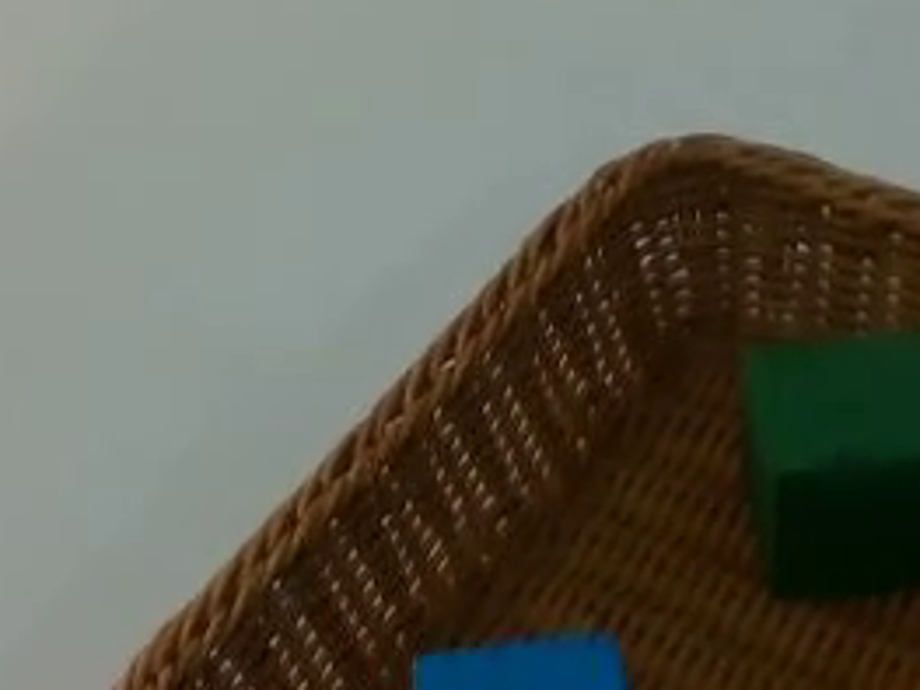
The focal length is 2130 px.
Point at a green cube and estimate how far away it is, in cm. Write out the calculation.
Position in the image: (858, 457)
Edges: (845, 336), (869, 594)
Span in pixels = sqrt((869 - 845)^2 + (594 - 336)^2) = 259 px
Real span ≈ 6.9 cm
Depth = focal length * real span / span in pixels = 2130 * 6.9 / 259 = 56.7 cm
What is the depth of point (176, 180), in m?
0.740
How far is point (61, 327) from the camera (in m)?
0.690
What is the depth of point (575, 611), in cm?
57.6
